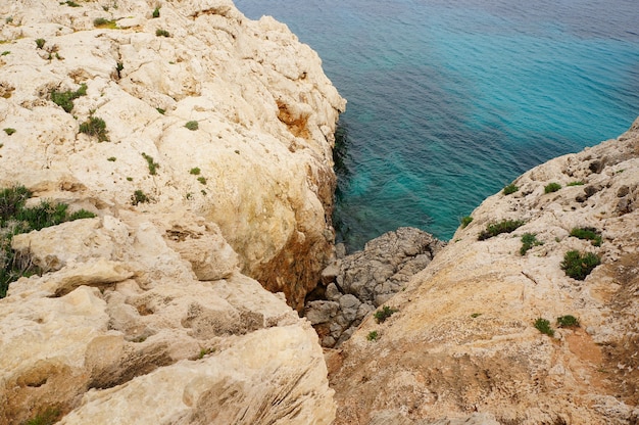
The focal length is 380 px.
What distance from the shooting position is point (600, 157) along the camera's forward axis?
27.7 meters

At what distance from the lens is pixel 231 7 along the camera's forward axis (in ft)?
144

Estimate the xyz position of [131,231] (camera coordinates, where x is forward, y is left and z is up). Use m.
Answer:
(17.14, 8.49, -0.85)

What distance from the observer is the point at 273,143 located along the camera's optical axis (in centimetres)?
3288

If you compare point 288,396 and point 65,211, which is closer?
point 288,396

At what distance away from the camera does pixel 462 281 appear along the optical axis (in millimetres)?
21484

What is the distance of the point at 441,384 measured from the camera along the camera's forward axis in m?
16.1

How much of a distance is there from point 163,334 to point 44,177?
11627mm

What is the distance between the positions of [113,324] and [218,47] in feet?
115

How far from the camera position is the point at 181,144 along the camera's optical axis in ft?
84.9

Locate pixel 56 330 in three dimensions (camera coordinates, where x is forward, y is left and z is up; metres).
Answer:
(9.73, 6.73, -3.02)

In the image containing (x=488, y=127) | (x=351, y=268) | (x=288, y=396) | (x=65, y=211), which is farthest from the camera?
(x=488, y=127)

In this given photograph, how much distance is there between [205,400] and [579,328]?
15.1 m

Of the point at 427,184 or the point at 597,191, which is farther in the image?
the point at 427,184

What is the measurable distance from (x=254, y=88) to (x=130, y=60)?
1391 cm

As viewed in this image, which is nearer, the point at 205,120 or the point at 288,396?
the point at 288,396

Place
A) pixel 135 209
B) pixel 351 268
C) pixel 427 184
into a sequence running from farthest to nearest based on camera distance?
pixel 427 184 → pixel 351 268 → pixel 135 209

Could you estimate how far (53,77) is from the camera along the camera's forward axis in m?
24.8

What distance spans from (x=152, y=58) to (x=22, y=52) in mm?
8316

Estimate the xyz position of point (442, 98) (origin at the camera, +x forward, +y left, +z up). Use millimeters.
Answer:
(73125, -23669, 21901)

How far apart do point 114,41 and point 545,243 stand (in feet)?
113

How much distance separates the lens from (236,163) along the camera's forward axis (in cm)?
2680

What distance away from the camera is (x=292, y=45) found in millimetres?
61188
